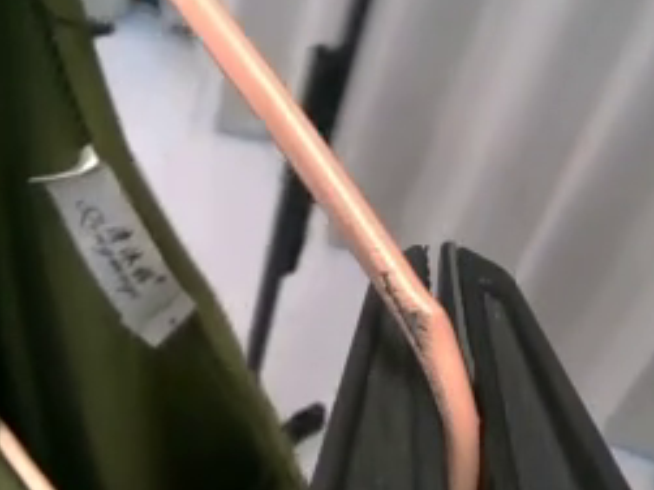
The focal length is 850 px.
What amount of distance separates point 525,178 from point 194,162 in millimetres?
737

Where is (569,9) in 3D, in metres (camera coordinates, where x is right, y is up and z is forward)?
(0.362, 0.350, 1.261)

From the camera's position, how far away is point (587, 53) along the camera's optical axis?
4.179ft

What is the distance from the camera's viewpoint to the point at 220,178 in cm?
181.2

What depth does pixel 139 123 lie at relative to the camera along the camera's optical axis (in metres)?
1.874

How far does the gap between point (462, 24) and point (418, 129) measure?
0.718 feet

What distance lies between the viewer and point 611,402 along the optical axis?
4.718 feet

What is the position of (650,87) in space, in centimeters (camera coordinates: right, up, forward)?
(46.0, 22.3, 119.3)

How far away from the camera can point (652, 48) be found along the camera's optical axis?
3.844 ft

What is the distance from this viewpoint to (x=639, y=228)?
1325 millimetres

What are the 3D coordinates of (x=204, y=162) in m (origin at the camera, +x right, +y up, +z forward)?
(-0.260, 0.173, 1.837)

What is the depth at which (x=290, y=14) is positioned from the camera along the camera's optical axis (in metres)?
1.718

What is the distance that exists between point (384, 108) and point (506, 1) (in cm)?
30.7

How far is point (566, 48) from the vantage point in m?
1.288

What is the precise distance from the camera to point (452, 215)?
1560mm
